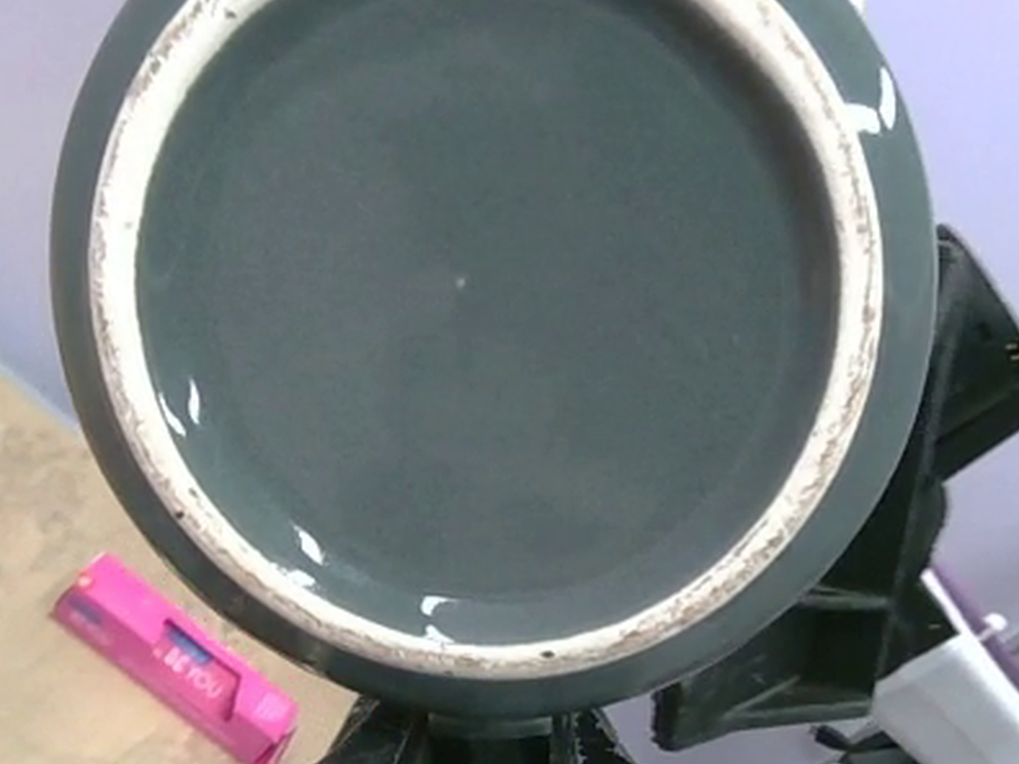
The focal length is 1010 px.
[request] Does the pink box measure less than 100 mm from side to side? (Y/N)
[reply] Y
[request] Figure out the length of the pink box. I need it in mm. Number only.
[reply] 163
